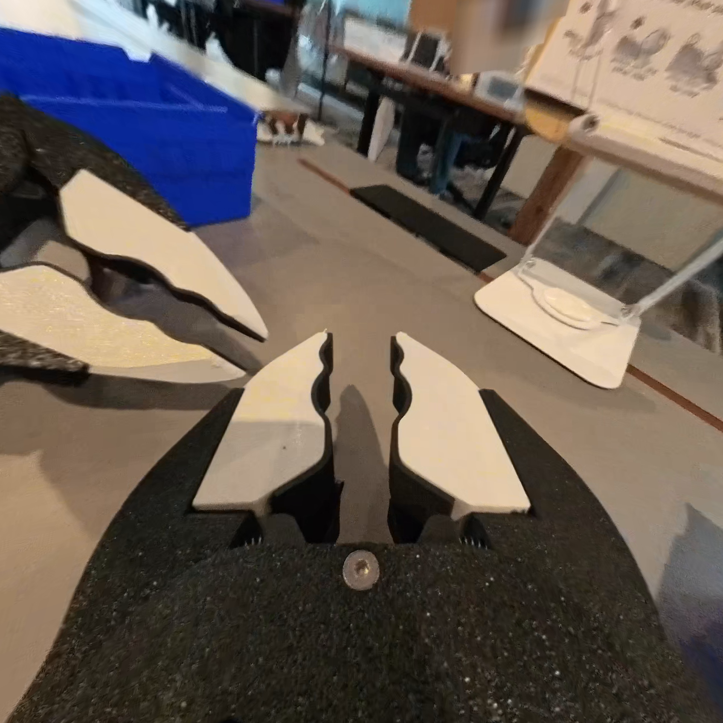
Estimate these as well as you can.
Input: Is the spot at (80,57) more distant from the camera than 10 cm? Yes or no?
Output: yes
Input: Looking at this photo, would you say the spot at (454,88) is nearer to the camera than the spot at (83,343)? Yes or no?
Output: no
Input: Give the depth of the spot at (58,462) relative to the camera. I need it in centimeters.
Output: 15.3
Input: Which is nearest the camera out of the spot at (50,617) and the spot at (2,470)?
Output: spot at (50,617)
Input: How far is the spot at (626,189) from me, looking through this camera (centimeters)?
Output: 274.5
